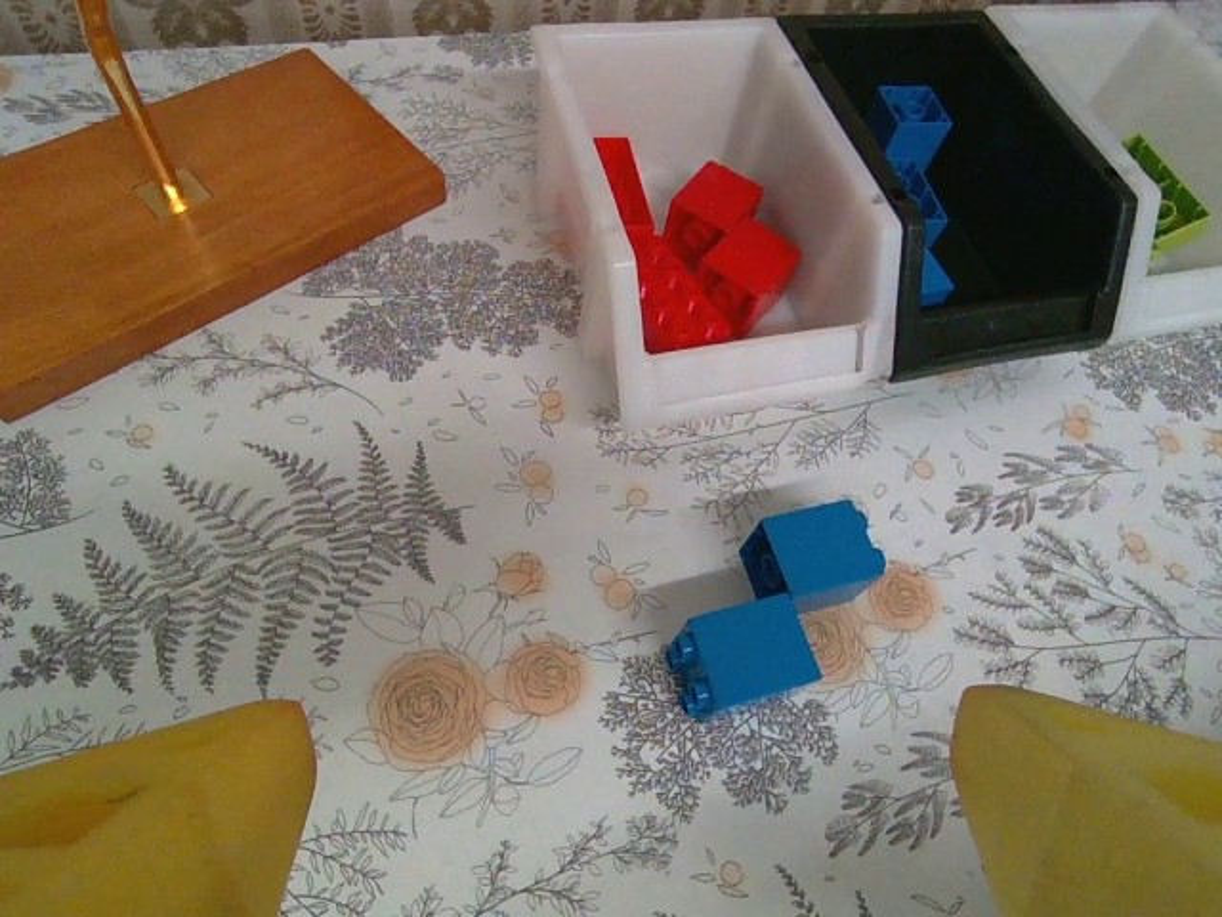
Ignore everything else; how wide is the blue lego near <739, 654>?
3.1cm
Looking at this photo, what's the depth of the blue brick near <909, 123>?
39.1cm
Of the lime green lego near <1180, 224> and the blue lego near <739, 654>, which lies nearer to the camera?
The blue lego
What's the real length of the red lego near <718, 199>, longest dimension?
4.8cm
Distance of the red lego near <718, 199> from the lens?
35.1cm
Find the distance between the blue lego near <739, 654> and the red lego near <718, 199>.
21.4cm
